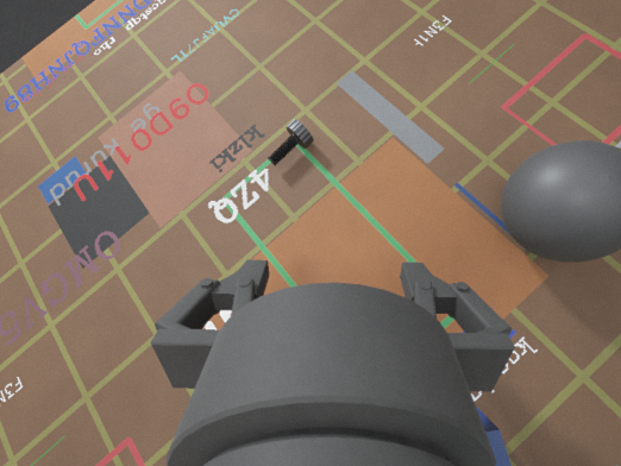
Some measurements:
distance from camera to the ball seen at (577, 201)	11.4 cm
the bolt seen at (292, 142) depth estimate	20.4 cm
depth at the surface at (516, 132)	18.2 cm
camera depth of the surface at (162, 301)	21.0 cm
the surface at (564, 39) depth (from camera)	19.0 cm
